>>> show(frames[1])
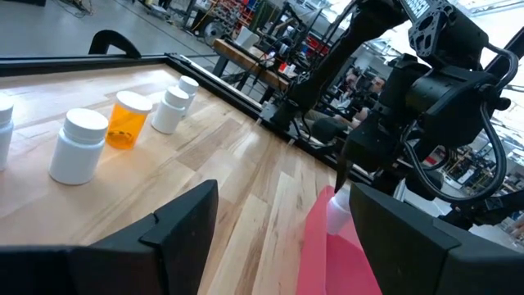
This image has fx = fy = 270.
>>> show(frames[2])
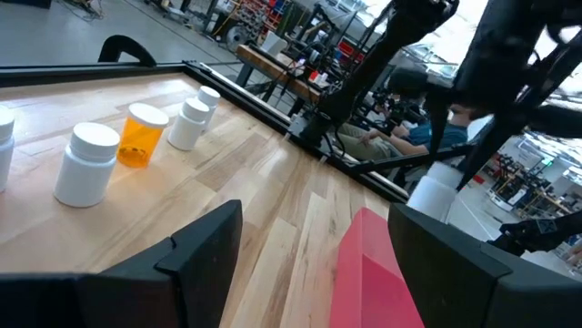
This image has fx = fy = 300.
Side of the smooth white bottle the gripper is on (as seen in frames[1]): right
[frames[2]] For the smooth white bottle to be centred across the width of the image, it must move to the right.
